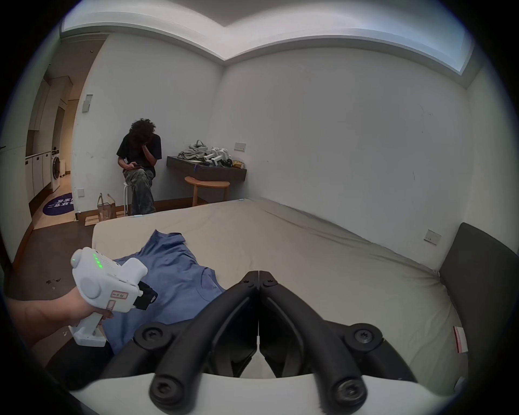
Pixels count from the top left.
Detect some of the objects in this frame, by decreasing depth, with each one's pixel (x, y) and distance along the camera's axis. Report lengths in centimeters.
- dark wall-mounted desk: [199, 171], 132.7 cm
- wooden stool: [196, 183], 122.5 cm
- blue shirt: [183, 287], 40.3 cm

